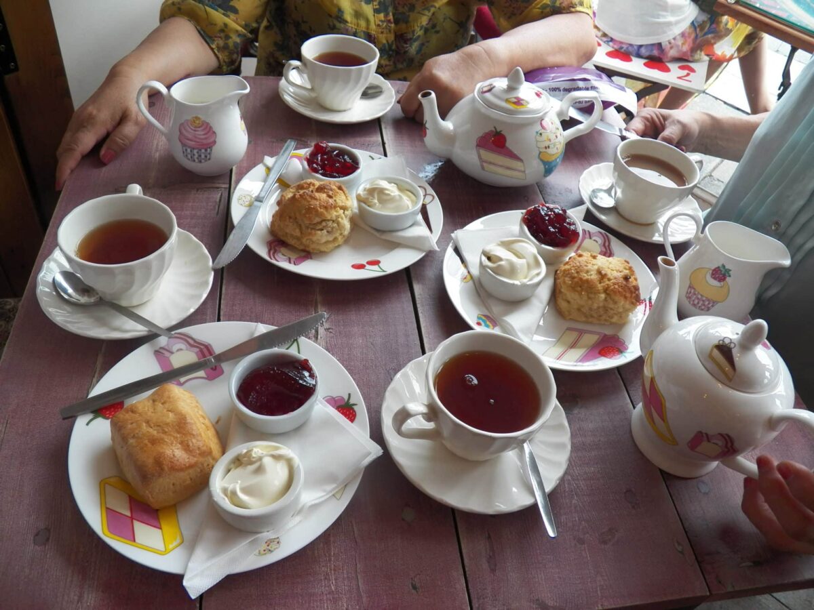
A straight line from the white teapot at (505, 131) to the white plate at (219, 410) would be 392 mm long.
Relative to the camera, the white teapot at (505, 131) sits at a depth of 766 mm.
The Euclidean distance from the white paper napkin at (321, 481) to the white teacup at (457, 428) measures 98 mm.
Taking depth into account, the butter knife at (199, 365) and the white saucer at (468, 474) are 214 mm apart.
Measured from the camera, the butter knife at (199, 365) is 582 mm away.
